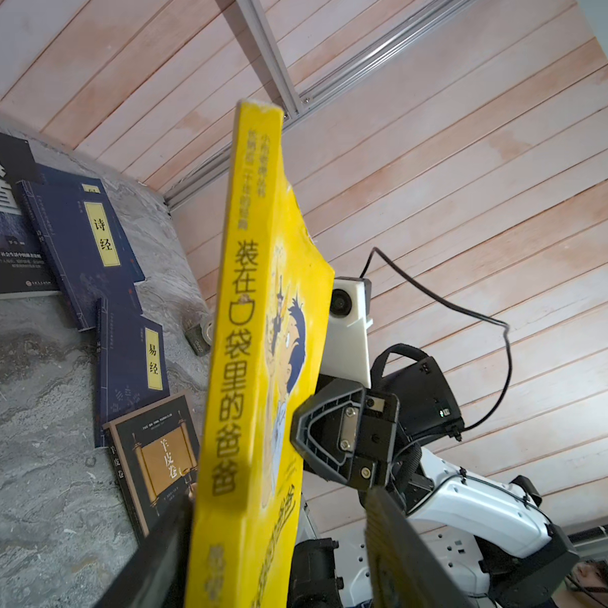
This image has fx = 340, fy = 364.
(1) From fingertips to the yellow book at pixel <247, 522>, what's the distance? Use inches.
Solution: about 1.0 in
